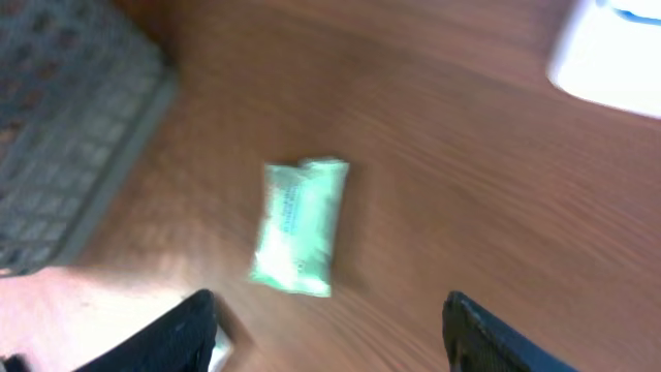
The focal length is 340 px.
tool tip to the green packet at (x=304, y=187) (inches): 9.0
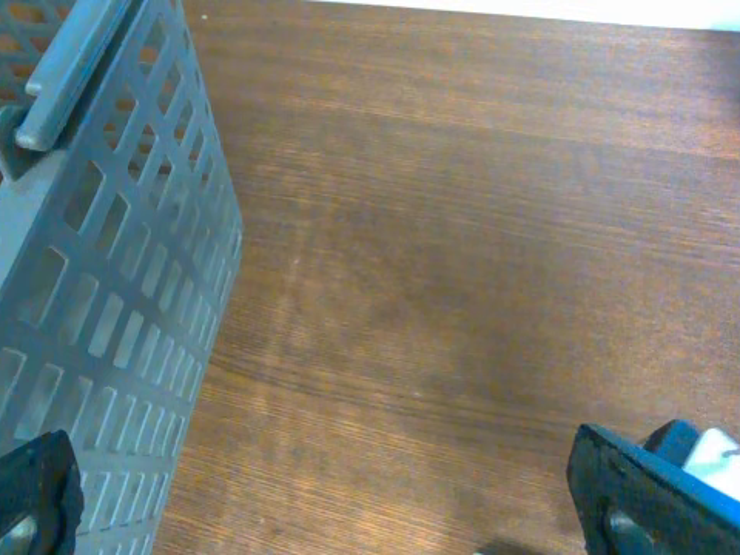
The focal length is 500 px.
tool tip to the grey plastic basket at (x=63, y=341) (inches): 5.3
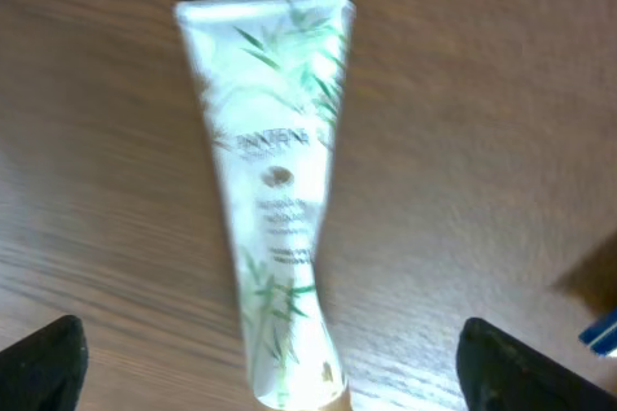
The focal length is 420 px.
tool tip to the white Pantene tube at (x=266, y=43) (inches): 6.0
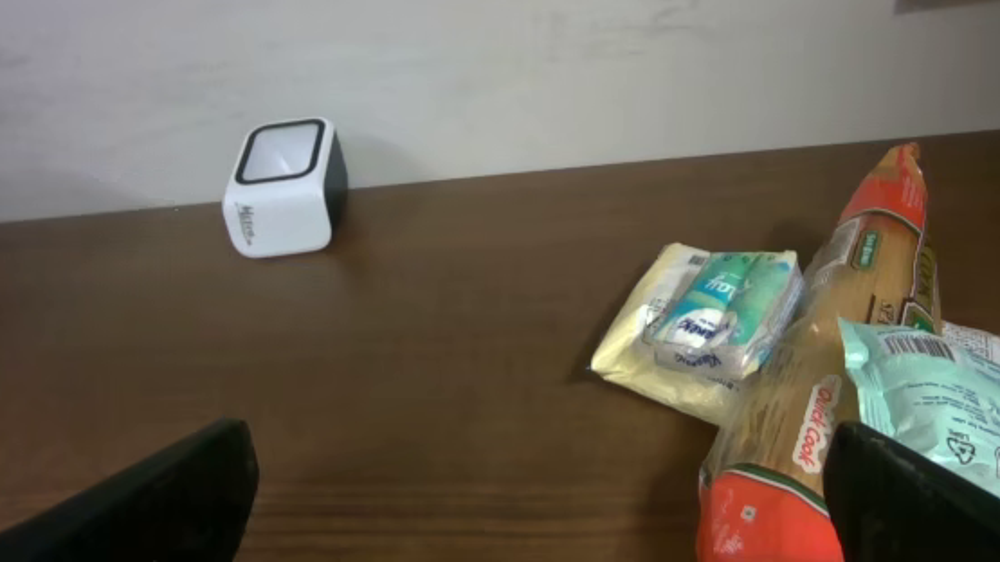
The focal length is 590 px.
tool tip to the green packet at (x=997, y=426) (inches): 7.6
